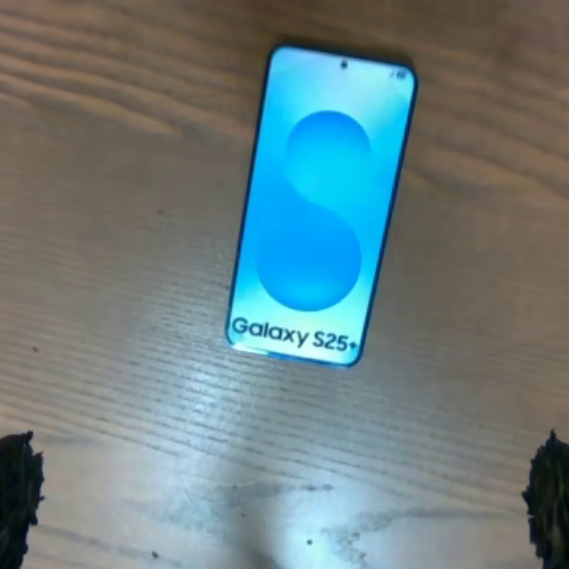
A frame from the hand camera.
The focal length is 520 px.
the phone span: 156 mm
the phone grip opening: 74 mm
